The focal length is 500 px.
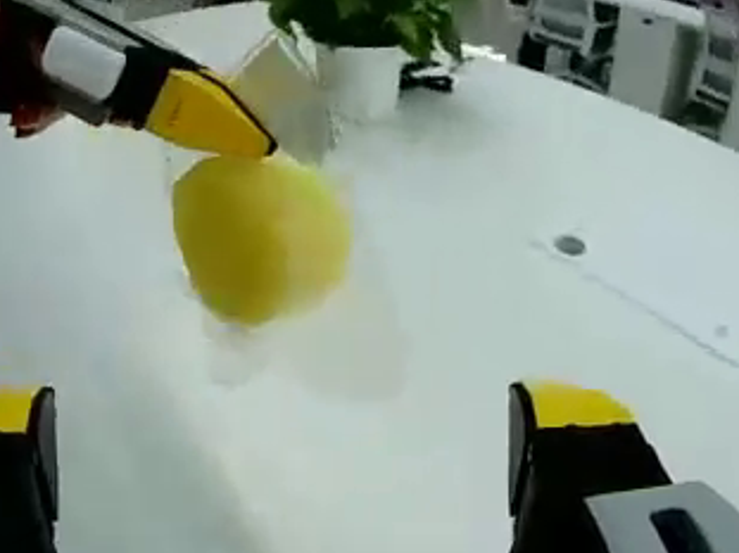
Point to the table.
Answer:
[659,442]

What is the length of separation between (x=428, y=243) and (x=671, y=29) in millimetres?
2822

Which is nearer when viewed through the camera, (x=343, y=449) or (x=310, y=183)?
(x=310, y=183)

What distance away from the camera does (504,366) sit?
428 millimetres

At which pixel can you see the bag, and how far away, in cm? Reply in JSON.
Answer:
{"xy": [260, 233], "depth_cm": 19.9}

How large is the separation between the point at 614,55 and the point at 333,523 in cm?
321.2

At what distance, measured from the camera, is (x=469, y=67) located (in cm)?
109.4

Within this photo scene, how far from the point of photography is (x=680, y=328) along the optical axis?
18.06 inches

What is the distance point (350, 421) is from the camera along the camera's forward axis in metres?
0.379

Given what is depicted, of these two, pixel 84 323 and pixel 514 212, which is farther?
pixel 514 212

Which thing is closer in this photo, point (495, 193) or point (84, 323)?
point (84, 323)

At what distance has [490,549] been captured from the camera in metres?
0.300

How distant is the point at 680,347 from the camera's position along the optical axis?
43.8 cm

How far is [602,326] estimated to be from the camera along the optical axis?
464mm

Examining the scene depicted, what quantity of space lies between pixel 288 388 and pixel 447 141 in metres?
0.514

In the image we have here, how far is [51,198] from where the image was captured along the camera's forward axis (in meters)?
0.580

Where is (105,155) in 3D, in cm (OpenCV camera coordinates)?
(-40.7, -17.8, 68.2)

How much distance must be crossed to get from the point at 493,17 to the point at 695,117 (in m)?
2.416

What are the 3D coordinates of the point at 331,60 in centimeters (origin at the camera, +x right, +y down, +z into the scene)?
(-5.5, -34.1, 74.1)
